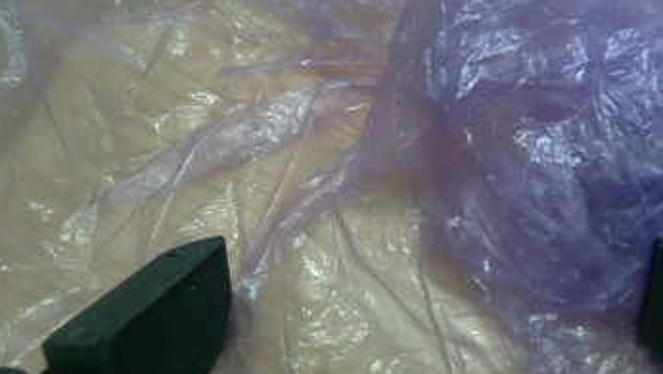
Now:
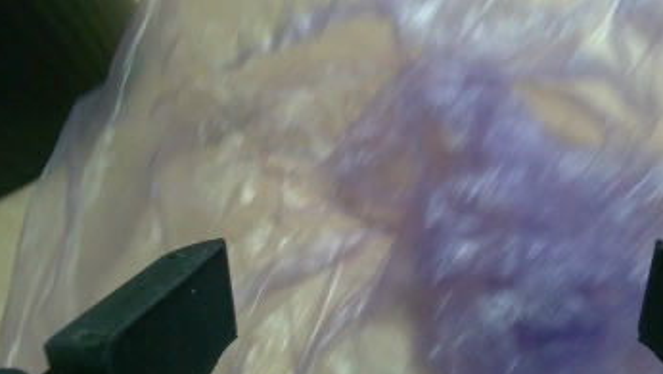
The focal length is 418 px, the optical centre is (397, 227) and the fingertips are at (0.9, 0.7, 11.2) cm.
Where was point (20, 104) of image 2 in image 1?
out of view
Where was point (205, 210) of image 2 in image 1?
[122, 64]
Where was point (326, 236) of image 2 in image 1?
[287, 98]
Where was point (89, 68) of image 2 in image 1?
out of view
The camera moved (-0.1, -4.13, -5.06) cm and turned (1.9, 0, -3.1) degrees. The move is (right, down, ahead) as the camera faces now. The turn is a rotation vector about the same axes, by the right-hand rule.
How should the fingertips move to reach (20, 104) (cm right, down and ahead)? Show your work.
In image 1: out of view, so can't triangulate
Depth by eye ≈ 17.0 cm
Right of the camera ≈ -15.5 cm
Down from the camera ≈ -5.1 cm
From the fingertips = (right, down, depth) − fingertips = (-15.5, -5.1, 17.0) − (0.9, 0.7, 11.2) = (-16.4, -5.8, 5.8) cm
Between the fingers? no
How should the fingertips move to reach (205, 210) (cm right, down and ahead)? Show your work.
In image 1: (122, 64)
Lens distortion: small
With the camera's turn undone = (122, 64) rotated by (-1.9, 0, 3.1) degrees = (134, 65)
Disparity in y = 65 − 210 = -145 px
Pixels from centre = 65 − 227 = -162 px
Depth = (focal length × move down − pixels from centre × move ahead) ÷ disparity = (418 × (-4.13) − (-162) × (-5.06)) ÷ (-145) = (-1726.34 − 819.72) ÷ (-145) = -2546.06 ÷ (-145) = 17.6 cm
Right of the camera = (x − centre x) × depth ÷ focal length = (205 − 397) × 17.6 ÷ 418 = -8.1 cm
Down from the camera = (y − centre y) × depth ÷ focal length = (210 − 227) × 17.6 ÷ 418 = -0.7 cm
From the fingertips = (right, down, depth) − fingertips = (-8.1, -0.7, 17.6) − (0.9, 0.7, 11.2) = (-9.0, -1.4, 6.4) cm
Between the fingers? no
